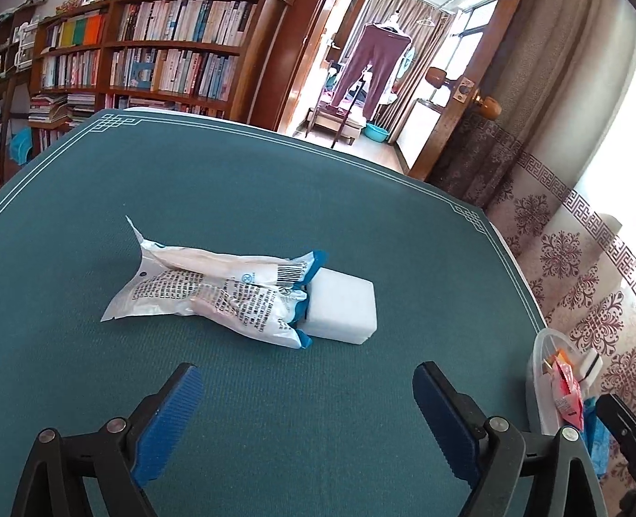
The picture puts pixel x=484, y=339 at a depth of 26.4 centimeters.
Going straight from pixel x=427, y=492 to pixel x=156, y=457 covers 17.5 centimeters.
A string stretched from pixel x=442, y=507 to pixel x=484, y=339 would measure 18.8 centimeters.
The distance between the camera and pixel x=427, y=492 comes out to 13.3 centimeters.
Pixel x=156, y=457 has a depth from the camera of 5.9 centimeters.
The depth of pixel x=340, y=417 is 16.0 centimeters.
